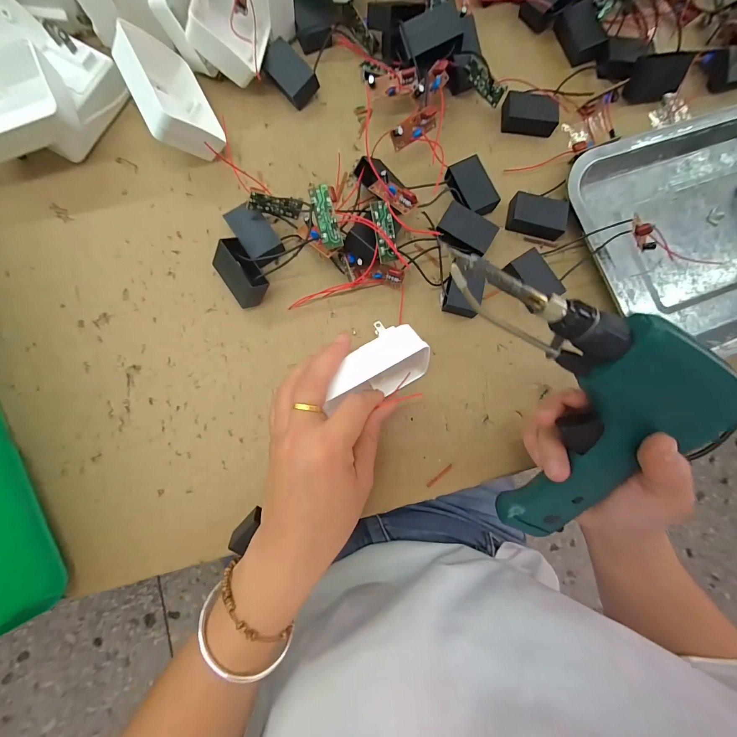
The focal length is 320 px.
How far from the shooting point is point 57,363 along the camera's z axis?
25.6 centimetres

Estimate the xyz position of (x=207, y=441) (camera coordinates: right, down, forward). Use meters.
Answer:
(-0.129, 0.058, 0.257)

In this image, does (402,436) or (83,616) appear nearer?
(402,436)

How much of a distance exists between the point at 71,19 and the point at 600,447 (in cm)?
54.2

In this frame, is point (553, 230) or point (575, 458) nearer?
point (575, 458)

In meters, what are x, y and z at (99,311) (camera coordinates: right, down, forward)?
(-0.221, -0.047, 0.265)

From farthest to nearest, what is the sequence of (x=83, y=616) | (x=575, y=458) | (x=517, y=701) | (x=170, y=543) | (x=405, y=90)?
(x=83, y=616)
(x=405, y=90)
(x=170, y=543)
(x=575, y=458)
(x=517, y=701)

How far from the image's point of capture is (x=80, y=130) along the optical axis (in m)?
0.257

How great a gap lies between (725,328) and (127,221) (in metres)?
0.536

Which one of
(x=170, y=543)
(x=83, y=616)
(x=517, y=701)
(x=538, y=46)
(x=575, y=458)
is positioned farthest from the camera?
(x=83, y=616)

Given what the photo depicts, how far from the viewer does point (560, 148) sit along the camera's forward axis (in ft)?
0.995

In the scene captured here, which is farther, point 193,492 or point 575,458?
point 193,492

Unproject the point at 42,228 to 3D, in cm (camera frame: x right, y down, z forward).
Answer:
(-27.5, -11.8, 27.1)

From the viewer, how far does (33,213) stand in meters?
0.273

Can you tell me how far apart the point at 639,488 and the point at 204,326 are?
1.096ft

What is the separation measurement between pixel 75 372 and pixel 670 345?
0.390 m

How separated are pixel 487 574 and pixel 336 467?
16.5cm

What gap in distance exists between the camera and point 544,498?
23.2 cm

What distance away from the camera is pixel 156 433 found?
0.254m

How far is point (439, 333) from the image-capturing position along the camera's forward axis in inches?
11.05

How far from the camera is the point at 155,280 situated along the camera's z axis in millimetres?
272

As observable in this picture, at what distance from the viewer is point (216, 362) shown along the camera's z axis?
0.265 metres

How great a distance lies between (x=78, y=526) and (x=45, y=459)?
0.190 feet
